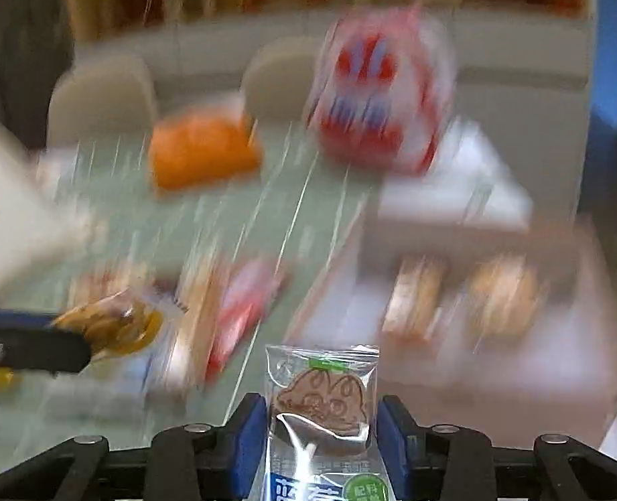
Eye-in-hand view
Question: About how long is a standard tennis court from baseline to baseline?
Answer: A standard tennis court is about 23.8 metres long.

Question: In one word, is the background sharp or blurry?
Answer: Blurry

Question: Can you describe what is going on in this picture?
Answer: A gripper is at the bottom of the view with a small clear packet between its fingers, showing a brown shape on it. Behind it is a table with a pale green cloth, where an orange item, a red and white bag, an open box and several wrapped things are laid out. There are seats along the far side.

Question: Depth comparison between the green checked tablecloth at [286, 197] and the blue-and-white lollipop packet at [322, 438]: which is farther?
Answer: green checked tablecloth

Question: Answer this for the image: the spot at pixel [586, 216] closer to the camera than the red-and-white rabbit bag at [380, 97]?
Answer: no

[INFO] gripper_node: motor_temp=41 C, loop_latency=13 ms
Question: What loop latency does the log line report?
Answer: 13 ms

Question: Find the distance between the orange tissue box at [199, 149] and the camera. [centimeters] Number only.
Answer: 65.8

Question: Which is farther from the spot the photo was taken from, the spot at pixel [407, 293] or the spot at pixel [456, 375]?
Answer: spot at pixel [407, 293]

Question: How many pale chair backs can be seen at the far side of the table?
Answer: Two chair backs.

